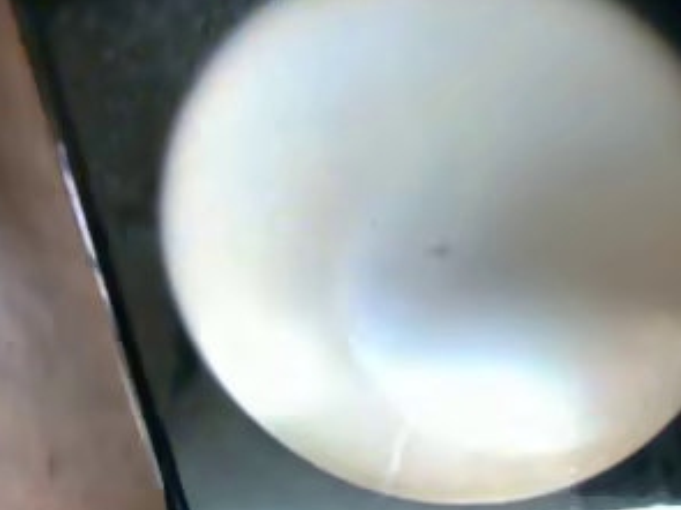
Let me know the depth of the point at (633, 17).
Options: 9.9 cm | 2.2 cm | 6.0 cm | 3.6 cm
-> 6.0 cm
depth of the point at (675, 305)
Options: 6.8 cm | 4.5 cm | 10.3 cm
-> 6.8 cm
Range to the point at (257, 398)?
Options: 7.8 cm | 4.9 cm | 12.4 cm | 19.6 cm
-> 7.8 cm
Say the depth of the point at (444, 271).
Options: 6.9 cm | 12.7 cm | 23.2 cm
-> 6.9 cm
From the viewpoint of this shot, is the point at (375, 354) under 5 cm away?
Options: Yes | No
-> No
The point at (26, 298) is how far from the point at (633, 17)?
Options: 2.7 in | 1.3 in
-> 2.7 in
